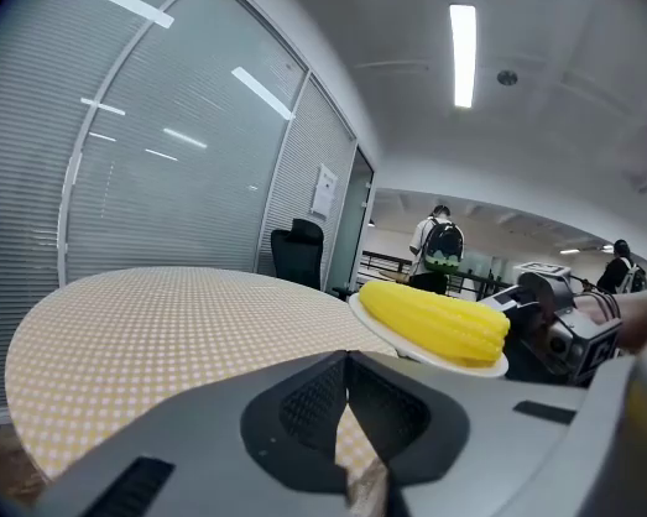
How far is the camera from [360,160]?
8.121ft

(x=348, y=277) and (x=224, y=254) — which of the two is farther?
(x=348, y=277)

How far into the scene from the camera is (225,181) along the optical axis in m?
0.978

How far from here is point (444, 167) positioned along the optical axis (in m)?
2.410

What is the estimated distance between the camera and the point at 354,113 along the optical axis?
6.229ft

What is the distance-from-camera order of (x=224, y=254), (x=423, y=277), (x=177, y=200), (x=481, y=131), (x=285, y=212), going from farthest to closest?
1. (x=481, y=131)
2. (x=423, y=277)
3. (x=285, y=212)
4. (x=224, y=254)
5. (x=177, y=200)

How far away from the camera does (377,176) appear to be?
296.1 centimetres

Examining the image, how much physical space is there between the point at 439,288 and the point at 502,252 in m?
2.374

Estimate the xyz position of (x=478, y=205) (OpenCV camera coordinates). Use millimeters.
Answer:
(2348, -828, 2276)

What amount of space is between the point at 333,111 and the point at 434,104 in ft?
6.324

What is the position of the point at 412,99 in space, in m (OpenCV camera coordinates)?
(1.326, -2.495, 2.205)

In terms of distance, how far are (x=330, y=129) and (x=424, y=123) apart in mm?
2113

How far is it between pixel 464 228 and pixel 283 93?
347.4cm

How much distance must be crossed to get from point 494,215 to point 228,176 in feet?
11.695

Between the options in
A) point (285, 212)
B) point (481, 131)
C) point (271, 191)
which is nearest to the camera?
point (271, 191)

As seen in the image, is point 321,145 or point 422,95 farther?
point 422,95

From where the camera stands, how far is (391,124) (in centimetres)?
282.5

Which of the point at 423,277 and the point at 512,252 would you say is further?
the point at 512,252

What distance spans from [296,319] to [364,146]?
252.5cm

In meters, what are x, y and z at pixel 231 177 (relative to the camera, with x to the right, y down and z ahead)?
(-0.540, -0.473, 1.004)

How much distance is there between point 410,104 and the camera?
229.4 cm

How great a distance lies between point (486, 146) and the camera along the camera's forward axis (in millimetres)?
2040

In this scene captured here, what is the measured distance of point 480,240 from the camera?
9.016 ft
